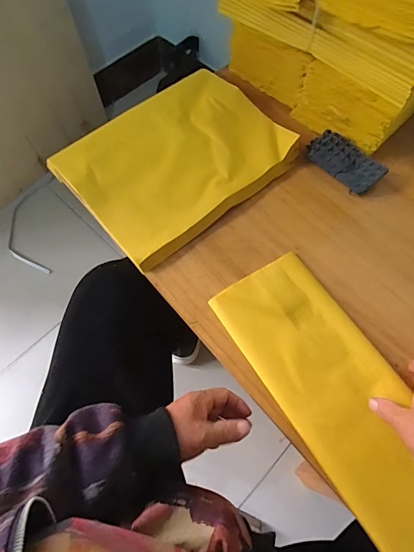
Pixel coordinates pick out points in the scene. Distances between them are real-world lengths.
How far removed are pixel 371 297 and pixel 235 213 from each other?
206mm

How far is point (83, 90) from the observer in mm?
1059

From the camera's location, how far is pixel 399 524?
34.5cm

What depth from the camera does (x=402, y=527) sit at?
343mm

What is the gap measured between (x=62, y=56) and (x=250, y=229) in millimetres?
837

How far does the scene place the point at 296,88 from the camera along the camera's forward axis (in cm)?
55.1

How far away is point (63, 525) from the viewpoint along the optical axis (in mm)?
228

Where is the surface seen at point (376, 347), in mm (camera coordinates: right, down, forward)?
(200, 84, 430)

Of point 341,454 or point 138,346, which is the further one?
point 138,346

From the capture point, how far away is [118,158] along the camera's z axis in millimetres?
517

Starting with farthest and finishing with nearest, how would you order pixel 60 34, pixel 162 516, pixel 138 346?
pixel 60 34 → pixel 138 346 → pixel 162 516

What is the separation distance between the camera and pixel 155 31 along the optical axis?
1.146 meters

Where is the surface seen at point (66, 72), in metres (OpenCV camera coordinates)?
(-0.388, -0.563, 1.007)

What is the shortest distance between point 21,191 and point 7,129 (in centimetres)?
17.1

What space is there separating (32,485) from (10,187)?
955 mm

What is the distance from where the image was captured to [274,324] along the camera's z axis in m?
0.422

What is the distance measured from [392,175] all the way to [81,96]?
3.002 ft

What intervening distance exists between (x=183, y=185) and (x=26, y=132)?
737 millimetres

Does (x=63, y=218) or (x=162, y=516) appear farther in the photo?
(x=63, y=218)

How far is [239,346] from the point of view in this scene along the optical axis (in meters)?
0.419

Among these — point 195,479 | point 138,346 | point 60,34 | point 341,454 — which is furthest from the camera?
point 60,34

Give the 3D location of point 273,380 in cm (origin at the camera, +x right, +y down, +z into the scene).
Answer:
(7.4, 11.5, 40.3)

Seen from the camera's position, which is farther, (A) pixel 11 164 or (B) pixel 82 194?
(A) pixel 11 164
